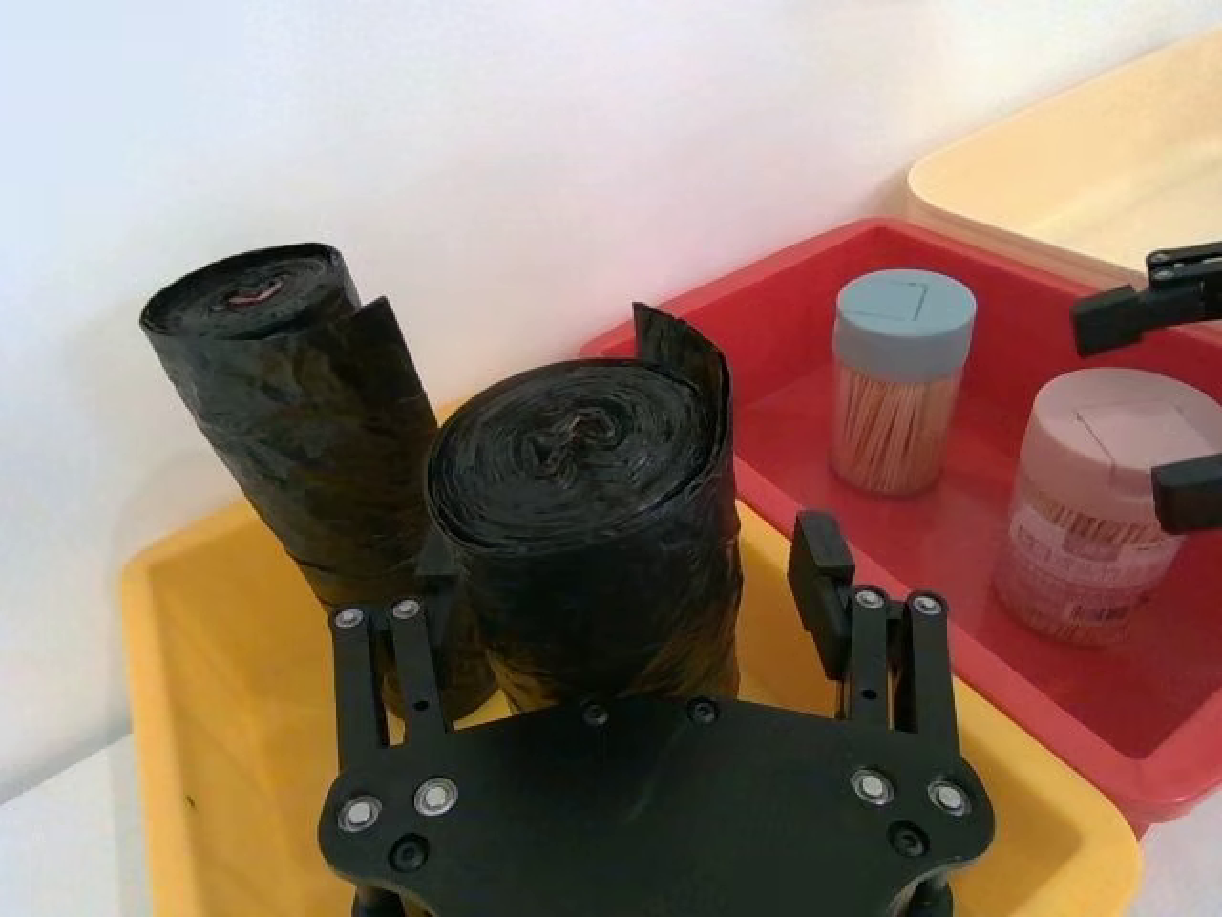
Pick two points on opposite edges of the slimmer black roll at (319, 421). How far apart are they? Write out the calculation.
Actual size ≈ 5.4 cm
Opposite edges: (233, 473), (414, 365)
Size in the image = √((414 − 233)² + (473 − 365)²) = 211 px
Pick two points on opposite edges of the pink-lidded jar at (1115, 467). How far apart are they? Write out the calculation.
Actual size ≈ 9.2 cm
Opposite edges: (1066, 640), (1143, 370)
Size in the image = √((1143 − 1066)² + (640 − 370)²) = 281 px
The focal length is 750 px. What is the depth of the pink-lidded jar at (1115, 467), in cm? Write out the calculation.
Depth = focal length × actual size ÷ size in the image = 750 × 9.2 ÷ 281 = 24.6 cm
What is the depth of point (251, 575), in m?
0.269
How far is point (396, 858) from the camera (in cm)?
10.0
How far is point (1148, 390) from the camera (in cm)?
22.4
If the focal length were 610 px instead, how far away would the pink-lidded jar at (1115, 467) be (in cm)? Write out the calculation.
Depth = focal length × actual size ÷ size in the image = 610 × 9.2 ÷ 281 = 20.0 cm
